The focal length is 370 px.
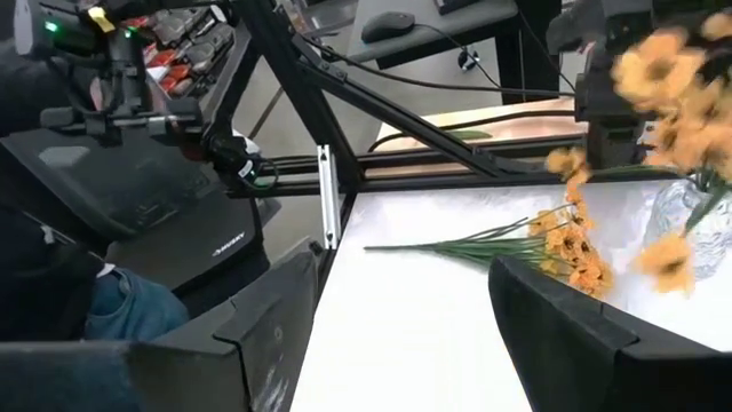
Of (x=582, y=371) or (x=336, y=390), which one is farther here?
(x=336, y=390)

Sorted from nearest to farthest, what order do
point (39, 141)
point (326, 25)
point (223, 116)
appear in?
point (223, 116) → point (39, 141) → point (326, 25)

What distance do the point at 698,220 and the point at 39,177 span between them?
154.0 cm

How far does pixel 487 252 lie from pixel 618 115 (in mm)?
203

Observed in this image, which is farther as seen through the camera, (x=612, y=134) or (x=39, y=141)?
(x=39, y=141)

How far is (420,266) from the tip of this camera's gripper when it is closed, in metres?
0.376

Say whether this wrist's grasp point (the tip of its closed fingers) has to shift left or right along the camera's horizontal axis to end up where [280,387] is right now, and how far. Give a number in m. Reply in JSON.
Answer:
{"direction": "left", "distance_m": 0.030}

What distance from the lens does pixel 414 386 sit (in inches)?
15.28

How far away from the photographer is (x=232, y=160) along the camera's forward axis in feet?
2.124

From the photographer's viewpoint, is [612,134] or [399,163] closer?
[612,134]

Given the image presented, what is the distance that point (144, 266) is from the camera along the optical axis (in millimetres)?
1164

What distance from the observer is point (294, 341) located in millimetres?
85

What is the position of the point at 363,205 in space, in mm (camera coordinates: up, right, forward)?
(6, -12, 583)

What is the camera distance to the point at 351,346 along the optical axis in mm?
441

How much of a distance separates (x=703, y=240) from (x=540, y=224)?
152 mm

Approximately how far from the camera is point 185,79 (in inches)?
125.37

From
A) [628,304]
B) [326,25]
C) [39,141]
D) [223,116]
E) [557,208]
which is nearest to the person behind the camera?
[628,304]

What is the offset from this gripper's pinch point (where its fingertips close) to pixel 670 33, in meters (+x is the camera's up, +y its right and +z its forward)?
(0.127, 0.175, 0.117)

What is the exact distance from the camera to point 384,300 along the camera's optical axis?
0.464 metres

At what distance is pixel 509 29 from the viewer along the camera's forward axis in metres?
0.716

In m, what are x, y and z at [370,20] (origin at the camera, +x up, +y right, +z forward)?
(0.405, -0.002, 0.788)

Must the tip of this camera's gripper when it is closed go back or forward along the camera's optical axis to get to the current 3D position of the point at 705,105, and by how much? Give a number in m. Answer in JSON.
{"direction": "forward", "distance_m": 0.106}

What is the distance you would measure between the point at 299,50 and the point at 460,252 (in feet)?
1.009

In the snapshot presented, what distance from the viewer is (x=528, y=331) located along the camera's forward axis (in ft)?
0.276

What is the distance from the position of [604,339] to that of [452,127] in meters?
0.575

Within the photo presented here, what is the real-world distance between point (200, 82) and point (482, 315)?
11.614ft

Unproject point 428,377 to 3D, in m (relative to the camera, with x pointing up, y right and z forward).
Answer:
(-0.177, 0.061, 0.389)
